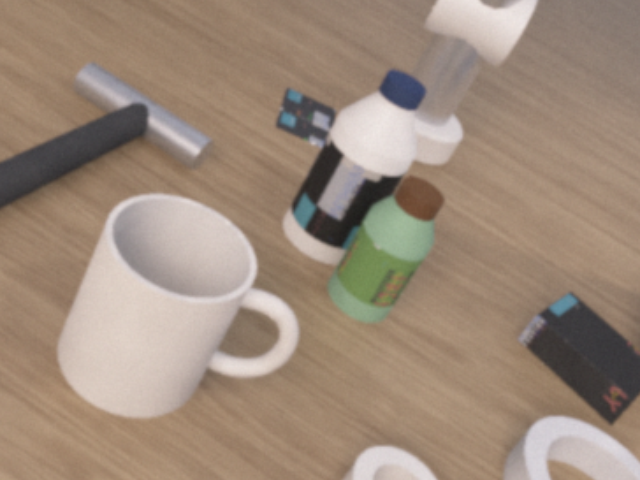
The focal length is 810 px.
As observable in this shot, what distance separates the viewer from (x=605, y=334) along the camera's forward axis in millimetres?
622

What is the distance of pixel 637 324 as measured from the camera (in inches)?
28.23

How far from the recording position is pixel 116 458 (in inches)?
15.61

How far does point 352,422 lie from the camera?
0.479m

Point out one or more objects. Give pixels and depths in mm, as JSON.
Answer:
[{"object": "card", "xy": [305, 118], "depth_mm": 741}, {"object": "box", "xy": [589, 356], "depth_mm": 589}, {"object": "bottle", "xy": [385, 252], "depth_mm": 519}]

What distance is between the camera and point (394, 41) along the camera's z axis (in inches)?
40.16

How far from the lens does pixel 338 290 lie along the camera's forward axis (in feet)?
1.805

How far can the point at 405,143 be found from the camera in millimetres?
537
